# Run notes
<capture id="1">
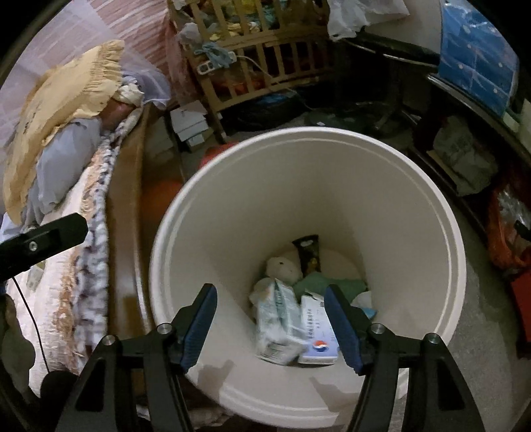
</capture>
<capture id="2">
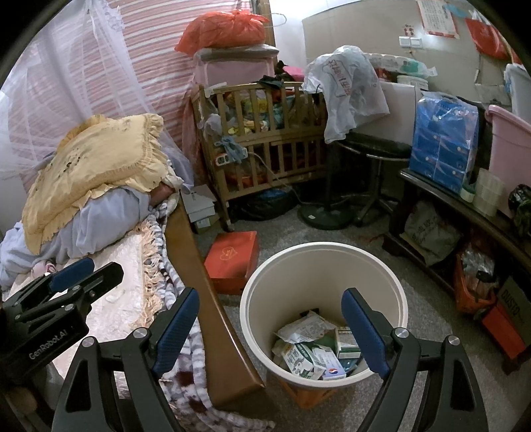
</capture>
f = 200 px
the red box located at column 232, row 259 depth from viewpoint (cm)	89.5
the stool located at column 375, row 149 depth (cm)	83.6
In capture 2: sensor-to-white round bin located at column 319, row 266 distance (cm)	40.7
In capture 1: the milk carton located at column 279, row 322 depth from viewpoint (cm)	22.3
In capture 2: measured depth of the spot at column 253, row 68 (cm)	99.3
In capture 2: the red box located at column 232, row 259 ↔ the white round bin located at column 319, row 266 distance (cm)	55.4
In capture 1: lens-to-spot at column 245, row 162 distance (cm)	21.6
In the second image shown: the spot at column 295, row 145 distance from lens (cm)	113.0
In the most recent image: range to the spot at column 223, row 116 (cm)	87.7
